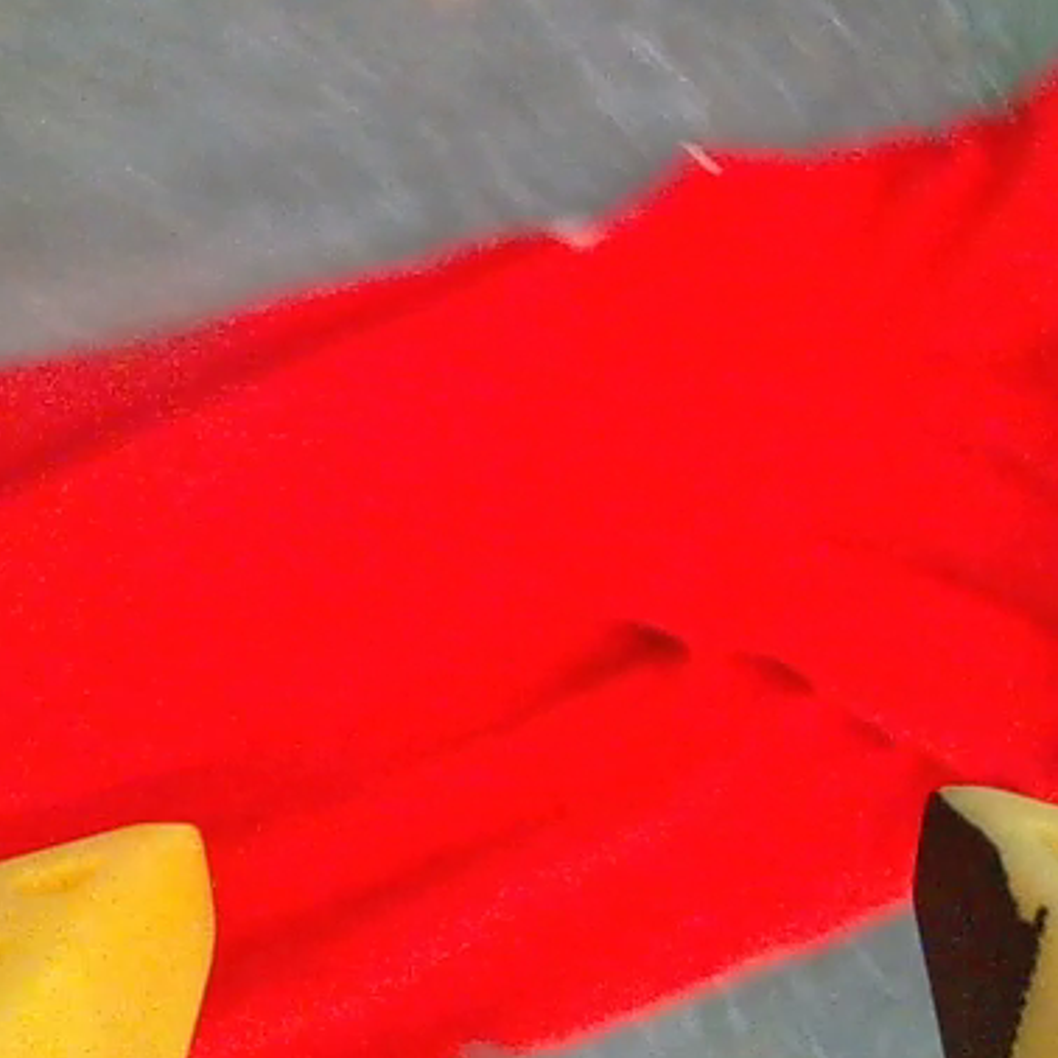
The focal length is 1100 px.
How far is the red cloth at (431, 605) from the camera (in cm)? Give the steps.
Actual size: about 19.8 cm
Opposite edges: (344, 288), (550, 1039)
Apparent size = sqrt((550 - 344)^2 + (1039 - 288)^2) = 779 px
Depth = focal length * actual size / apparent size = 1100 * 19.8 / 779 = 28.0 cm
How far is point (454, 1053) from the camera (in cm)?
26.9
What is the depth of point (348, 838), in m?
0.266
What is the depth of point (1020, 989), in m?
0.074
